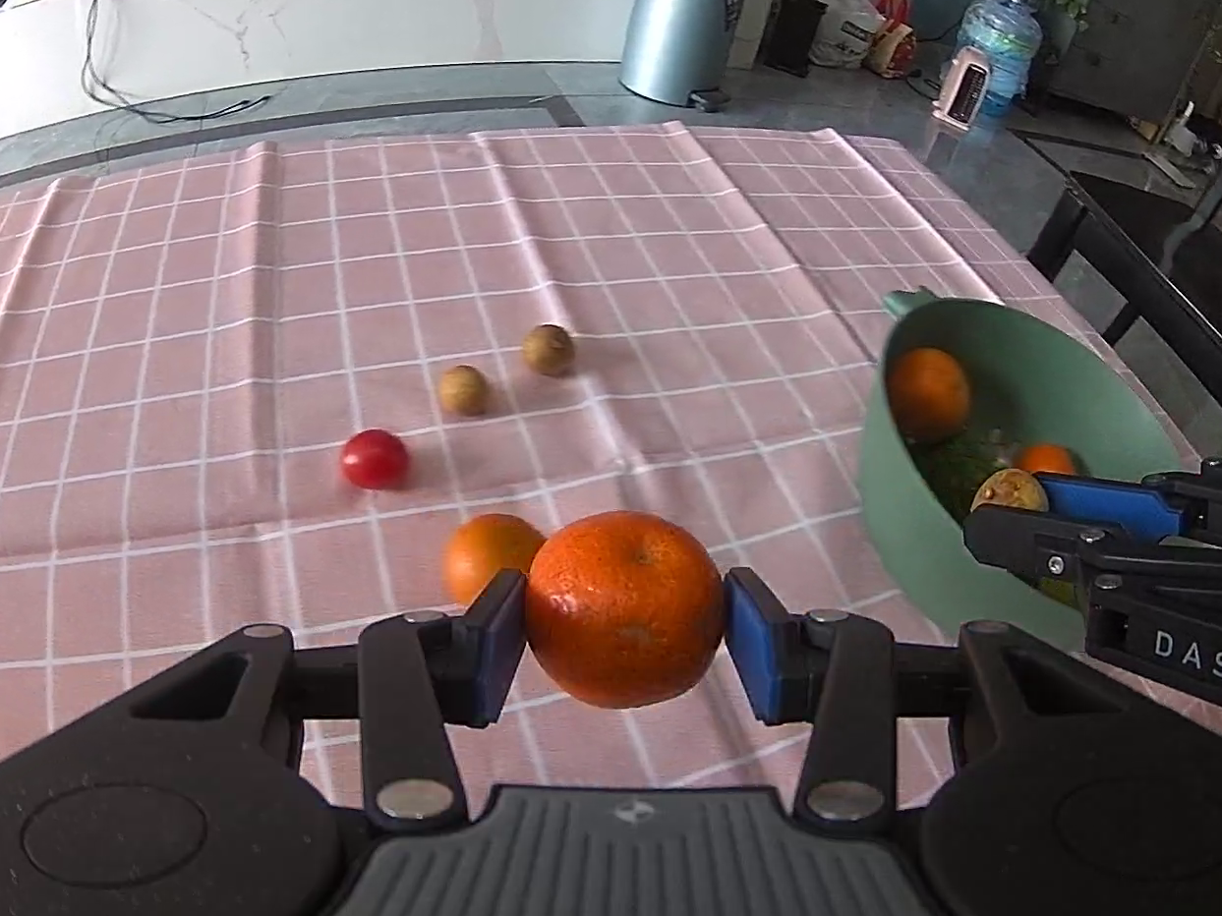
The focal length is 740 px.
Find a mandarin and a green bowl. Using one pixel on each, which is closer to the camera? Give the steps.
Mandarin: at (623, 605), depth: about 13.1 cm
Green bowl: at (895, 512), depth: about 29.2 cm
Compare the depths: 13.1 < 29.2
Closer to the camera: mandarin
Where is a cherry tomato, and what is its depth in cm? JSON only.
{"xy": [376, 459], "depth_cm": 30.2}
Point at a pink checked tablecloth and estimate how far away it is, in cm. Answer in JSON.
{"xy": [137, 344], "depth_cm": 34.0}
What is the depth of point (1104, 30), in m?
2.13
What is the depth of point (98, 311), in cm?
35.0
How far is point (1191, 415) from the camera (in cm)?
128.8
